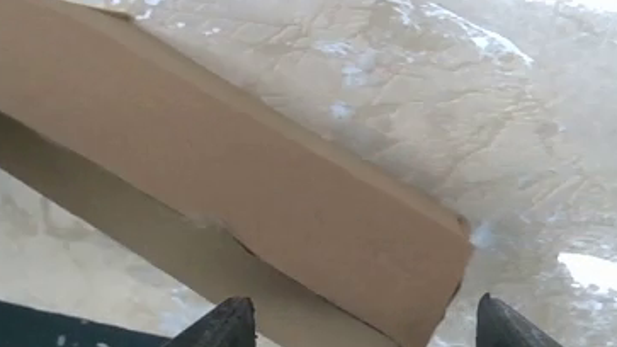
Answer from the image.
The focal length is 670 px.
the cardboard at (111, 140) left/right of gripper: left
fingers to the cardboard at (111, 140) forward along the gripper's pointing direction (centimetres): 5
